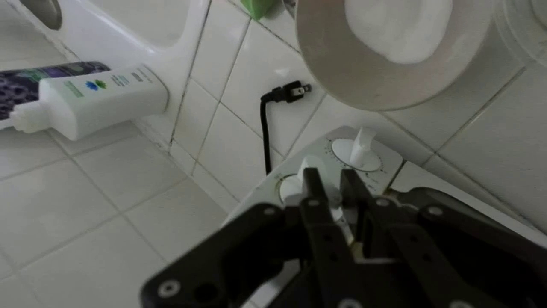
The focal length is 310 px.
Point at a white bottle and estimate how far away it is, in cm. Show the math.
Location: (88, 102)
Opposite edges: (84, 75), (93, 131)
Size in pixels = √((93 - 84)² + (131 - 75)²) = 57 px
Actual size ≈ 6.9 cm
Depth = focal length · actual size / size in pixels = 310 · 6.9 / 57 = 37.5 cm
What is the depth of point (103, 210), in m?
0.384
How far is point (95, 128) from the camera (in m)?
0.377
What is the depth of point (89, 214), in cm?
37.2
